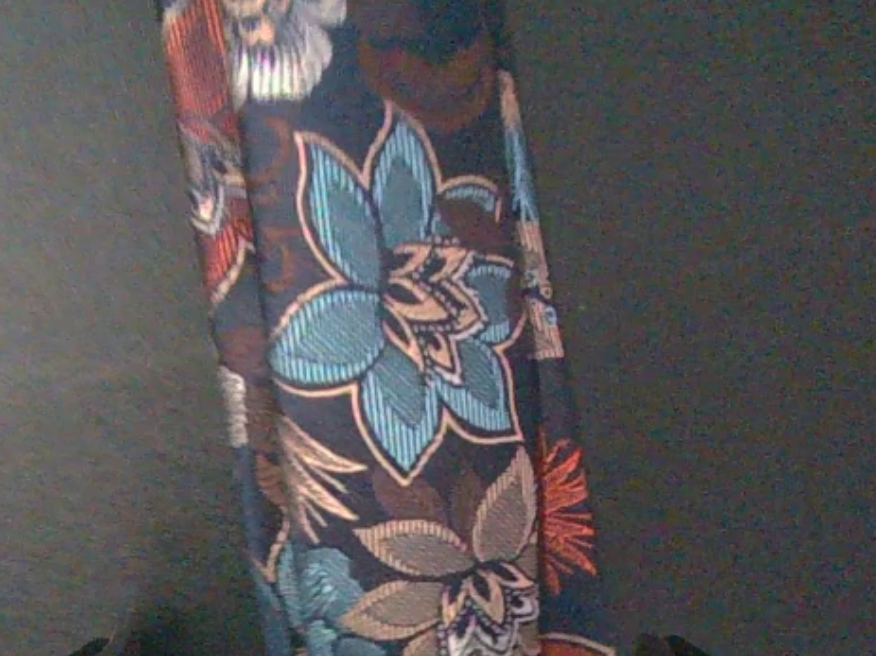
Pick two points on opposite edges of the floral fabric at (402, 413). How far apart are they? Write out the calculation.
Actual size ≈ 4.7 cm
Opposite edges: (231, 442), (569, 385)
Size in pixels = √((569 − 231)² + (442 − 385)²) = 343 px
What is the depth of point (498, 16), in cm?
9.6
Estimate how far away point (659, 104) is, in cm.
10.2
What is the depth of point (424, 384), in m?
0.094
